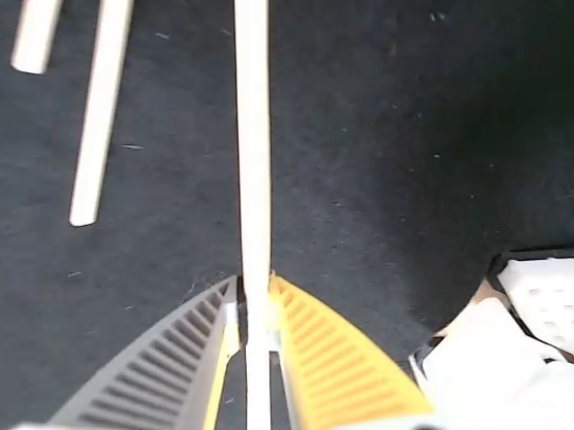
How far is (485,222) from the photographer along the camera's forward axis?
7.59 inches

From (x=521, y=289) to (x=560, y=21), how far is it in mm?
99

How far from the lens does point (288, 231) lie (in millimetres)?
198

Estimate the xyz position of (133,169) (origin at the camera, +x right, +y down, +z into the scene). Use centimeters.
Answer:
(-6.2, -1.8, 18.8)

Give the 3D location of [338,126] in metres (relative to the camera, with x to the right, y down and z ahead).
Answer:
(0.019, -0.034, 0.179)

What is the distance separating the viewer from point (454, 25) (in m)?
0.164

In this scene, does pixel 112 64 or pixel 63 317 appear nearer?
pixel 112 64

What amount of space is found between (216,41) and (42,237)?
11.4 cm

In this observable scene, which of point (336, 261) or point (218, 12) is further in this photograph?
point (336, 261)

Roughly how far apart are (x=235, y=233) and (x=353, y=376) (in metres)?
0.116

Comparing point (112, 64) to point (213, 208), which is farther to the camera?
point (213, 208)

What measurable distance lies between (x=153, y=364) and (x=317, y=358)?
3.2 centimetres

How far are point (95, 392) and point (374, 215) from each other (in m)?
0.135

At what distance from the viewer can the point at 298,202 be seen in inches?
7.56

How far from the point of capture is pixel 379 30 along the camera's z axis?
0.165m

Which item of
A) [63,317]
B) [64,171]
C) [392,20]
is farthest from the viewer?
[63,317]

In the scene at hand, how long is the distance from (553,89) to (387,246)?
83 mm

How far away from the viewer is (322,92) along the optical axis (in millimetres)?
174

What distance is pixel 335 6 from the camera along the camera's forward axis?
0.162 meters

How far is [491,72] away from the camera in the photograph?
0.170 m

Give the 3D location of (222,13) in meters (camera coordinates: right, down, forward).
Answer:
(-0.022, -0.070, 0.164)

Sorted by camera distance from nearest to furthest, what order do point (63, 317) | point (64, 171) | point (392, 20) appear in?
point (392, 20), point (64, 171), point (63, 317)

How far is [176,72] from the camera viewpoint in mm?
172
